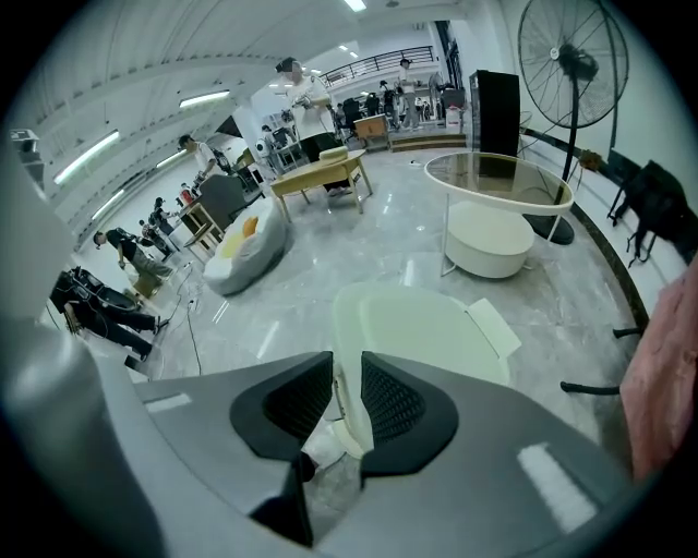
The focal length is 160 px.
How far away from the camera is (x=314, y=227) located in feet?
4.81

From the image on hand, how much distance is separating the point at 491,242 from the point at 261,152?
544.9 cm

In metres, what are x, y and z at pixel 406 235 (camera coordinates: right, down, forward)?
(0.368, -0.230, 1.020)

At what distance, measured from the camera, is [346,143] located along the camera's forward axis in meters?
3.81

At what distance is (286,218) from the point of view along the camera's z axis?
171.9 cm

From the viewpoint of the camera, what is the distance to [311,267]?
1.08m

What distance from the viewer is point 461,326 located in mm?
194

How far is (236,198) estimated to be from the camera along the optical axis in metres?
1.32

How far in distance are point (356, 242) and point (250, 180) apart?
218.21 inches

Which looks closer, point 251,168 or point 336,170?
point 336,170

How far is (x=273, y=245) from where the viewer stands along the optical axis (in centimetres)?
114.6

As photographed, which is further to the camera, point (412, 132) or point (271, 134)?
point (271, 134)

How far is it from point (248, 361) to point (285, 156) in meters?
5.28

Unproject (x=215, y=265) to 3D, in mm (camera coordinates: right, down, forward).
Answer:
(-1100, -48, 1119)

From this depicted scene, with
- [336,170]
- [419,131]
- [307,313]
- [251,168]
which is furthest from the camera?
[251,168]

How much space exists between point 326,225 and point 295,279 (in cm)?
62.4

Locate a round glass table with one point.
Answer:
[496,186]

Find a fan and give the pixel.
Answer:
(573, 65)

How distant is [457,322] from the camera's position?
0.657 feet

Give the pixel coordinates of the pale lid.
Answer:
(431, 328)
